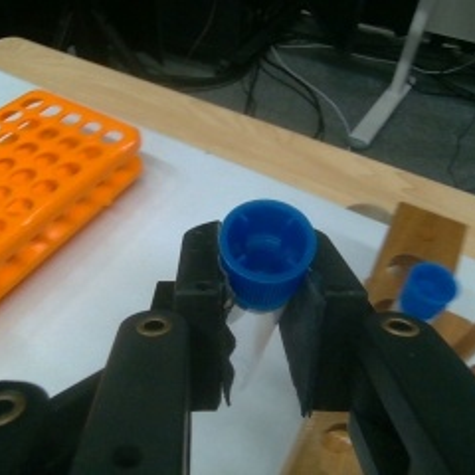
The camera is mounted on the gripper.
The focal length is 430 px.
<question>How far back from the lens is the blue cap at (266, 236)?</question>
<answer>About 8.9 cm</answer>
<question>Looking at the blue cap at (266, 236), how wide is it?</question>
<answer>About 1.8 cm</answer>
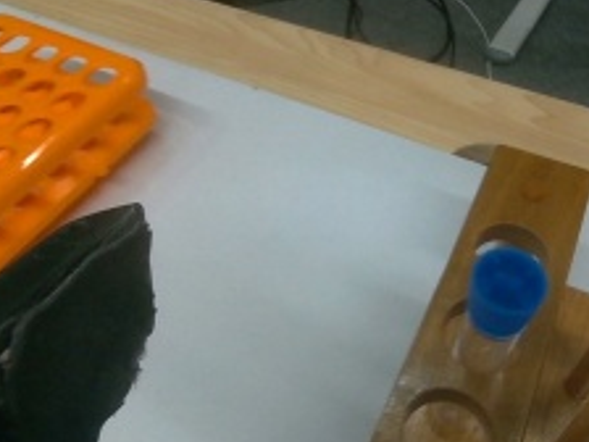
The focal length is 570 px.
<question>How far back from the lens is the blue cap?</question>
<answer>About 12.3 cm</answer>
